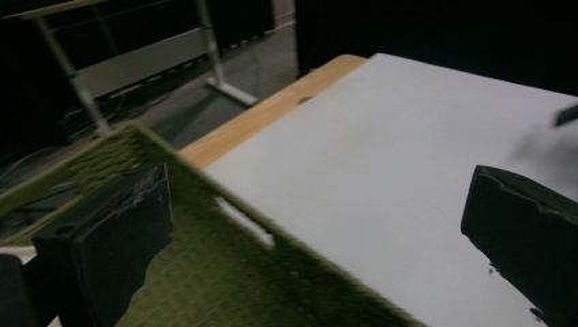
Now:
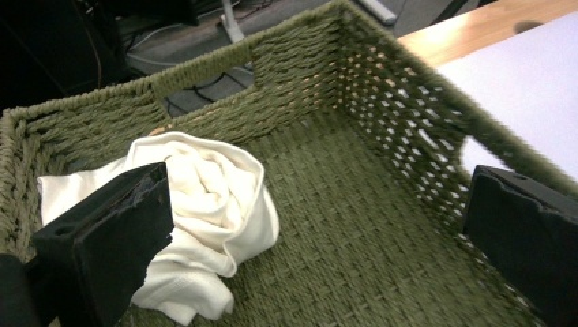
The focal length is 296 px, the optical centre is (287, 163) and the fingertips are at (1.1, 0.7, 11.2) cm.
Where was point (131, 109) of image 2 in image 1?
out of view
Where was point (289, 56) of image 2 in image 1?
[104, 166]
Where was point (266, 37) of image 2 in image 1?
[77, 158]
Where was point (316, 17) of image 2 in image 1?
[117, 135]
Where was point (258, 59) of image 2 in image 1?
[74, 175]
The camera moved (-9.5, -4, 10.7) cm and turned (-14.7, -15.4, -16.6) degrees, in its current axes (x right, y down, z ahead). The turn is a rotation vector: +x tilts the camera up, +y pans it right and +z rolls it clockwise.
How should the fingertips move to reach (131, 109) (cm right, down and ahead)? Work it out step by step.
Match in image 1: out of view, so can't triangulate
Estimated depth ≈ 23.0 cm
Right of the camera = (x - centre x) * depth / focal length = (131 - 287) * 23.0 / 296 = -12.1 cm
Down from the camera = (y - centre y) * depth / focal length = (109 - 163) * 23.0 / 296 = -4.2 cm
From the fingertips = (right, down, depth) - fingertips = (-12.1, -4.2, 23.0) - (1.1, 0.7, 11.2) = (-13.2, -4.9, 11.8) cm
Between the fingers? no
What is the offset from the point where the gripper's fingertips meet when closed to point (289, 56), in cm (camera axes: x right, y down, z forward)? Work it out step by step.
Match in image 1: (104, 166)
Lens distortion: small
Without the rotation = (104, 166) rotated by (14.7, 15.4, 16.6) degrees = (210, 55)
Shift in x = 210 - 289 = -79 px
Pixels from centre = 210 - 287 = -77 px
Depth = (focal length * move right - pixels from centre * move ahead) / shift = (296 * (-9.5) - (-77) * 10.7) / (-79) = (-2812 - (-823.9)) / (-79) = -1988.1 / (-79) = 25.2 cm
Right of the camera = (x - centre x) * depth / focal length = (289 - 287) * 25.2 / 296 = 0.2 cm
Down from the camera = (y - centre y) * depth / focal length = (56 - 163) * 25.2 / 296 = -9.1 cm
From the fingertips = (right, down, depth) - fingertips = (0.2, -9.1, 25.2) - (1.1, 0.7, 11.2) = (-0.9, -9.8, 14.0) cm
Between the fingers? no
